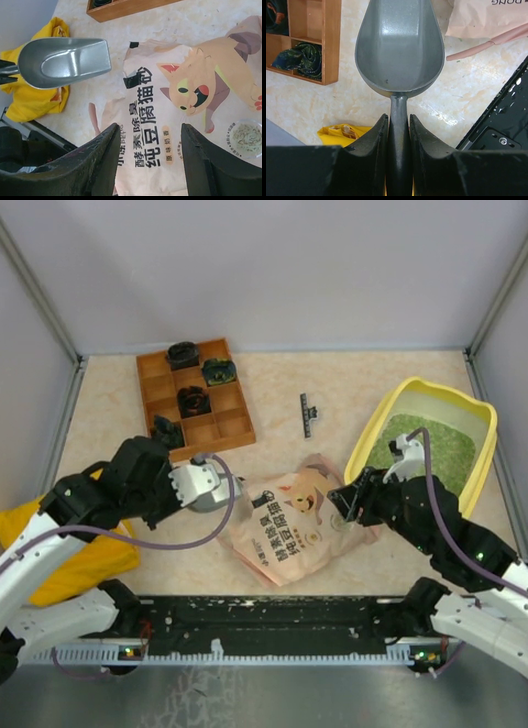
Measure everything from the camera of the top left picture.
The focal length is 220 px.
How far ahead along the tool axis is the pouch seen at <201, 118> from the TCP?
approx. 9.1 cm
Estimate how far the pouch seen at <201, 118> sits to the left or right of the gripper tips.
right: 6.6 cm
